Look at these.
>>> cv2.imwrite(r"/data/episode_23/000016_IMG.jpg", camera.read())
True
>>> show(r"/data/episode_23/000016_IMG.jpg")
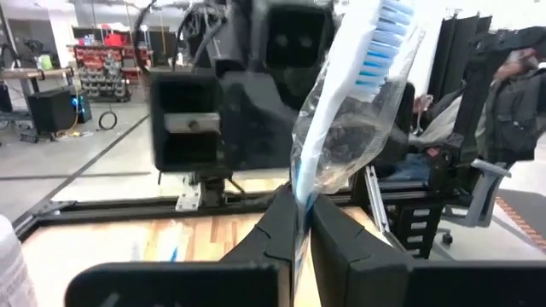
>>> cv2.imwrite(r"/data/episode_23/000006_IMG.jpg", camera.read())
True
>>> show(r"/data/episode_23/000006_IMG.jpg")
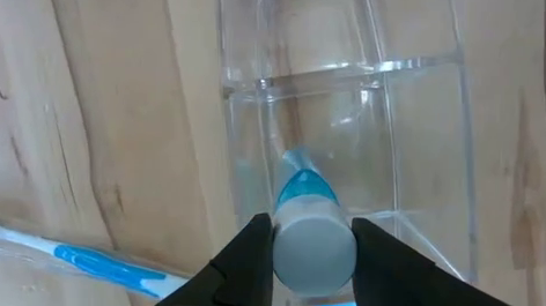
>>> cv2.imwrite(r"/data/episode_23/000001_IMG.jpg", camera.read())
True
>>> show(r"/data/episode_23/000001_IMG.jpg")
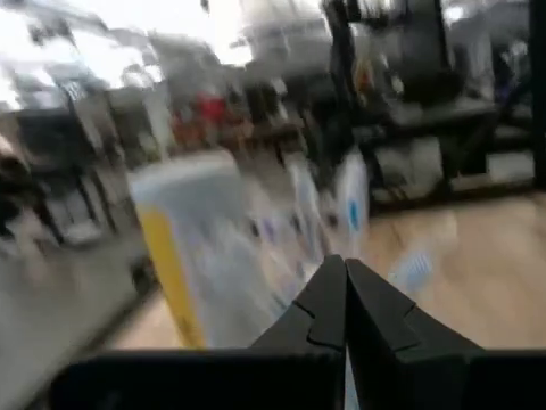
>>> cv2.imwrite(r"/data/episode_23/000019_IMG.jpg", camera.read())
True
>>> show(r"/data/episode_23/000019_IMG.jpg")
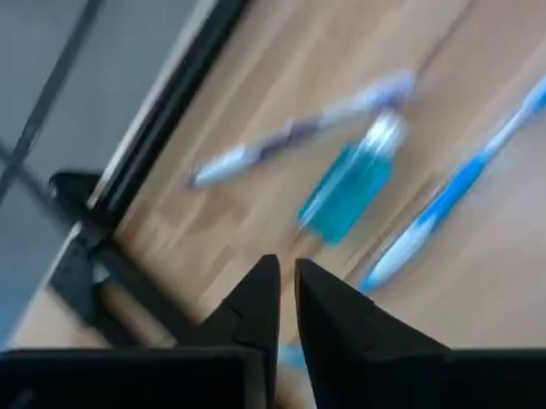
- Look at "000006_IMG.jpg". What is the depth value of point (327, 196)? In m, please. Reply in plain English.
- That's 0.110 meters.
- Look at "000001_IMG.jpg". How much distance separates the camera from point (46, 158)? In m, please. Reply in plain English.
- 3.789 meters, roughly.
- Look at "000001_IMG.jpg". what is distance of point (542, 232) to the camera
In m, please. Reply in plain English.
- Depth: 0.446 meters.
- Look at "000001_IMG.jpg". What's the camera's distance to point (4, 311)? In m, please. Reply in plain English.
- 2.662 meters.
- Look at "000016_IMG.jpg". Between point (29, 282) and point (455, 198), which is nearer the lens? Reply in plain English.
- Point (29, 282) is nearer.
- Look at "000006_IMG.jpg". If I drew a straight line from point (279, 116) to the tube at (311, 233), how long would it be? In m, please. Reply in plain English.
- ~0.099 meters
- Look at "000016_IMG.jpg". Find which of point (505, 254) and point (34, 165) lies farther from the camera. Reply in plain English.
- Farther: point (34, 165)
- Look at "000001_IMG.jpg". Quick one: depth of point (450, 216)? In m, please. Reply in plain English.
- That's 0.556 meters.
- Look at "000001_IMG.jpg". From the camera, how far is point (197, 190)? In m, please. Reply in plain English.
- I'd estimate 0.358 meters.
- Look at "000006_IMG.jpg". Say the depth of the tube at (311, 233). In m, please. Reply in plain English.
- Roughly 0.091 meters from the viewpoint.
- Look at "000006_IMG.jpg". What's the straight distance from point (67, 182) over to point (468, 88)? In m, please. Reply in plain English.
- It comes to 0.204 meters.
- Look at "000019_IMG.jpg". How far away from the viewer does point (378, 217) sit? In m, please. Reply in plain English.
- Maybe 0.257 meters.
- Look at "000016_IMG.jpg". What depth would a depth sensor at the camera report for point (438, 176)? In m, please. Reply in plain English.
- 0.715 meters, roughly.
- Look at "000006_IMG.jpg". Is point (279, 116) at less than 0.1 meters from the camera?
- No.
